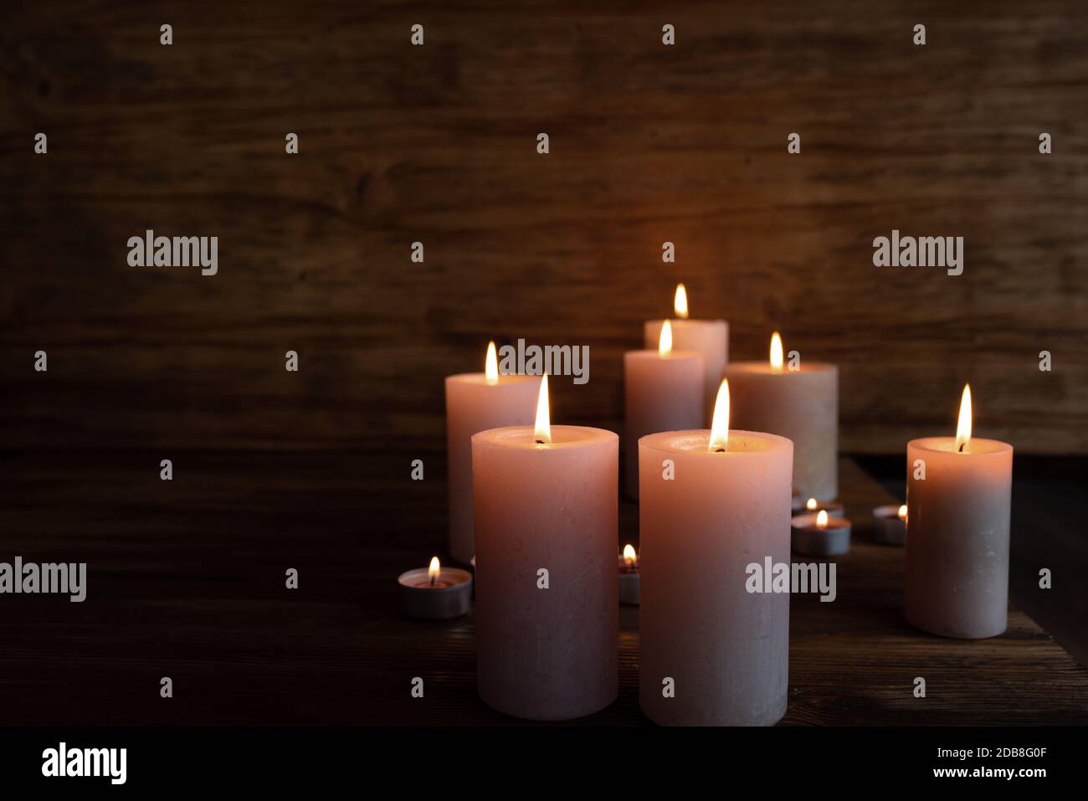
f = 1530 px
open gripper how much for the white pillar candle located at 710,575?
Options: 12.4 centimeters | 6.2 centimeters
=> 6.2 centimeters
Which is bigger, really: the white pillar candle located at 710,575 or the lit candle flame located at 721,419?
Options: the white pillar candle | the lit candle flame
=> the white pillar candle
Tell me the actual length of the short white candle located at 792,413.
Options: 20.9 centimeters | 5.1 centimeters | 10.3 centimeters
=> 10.3 centimeters
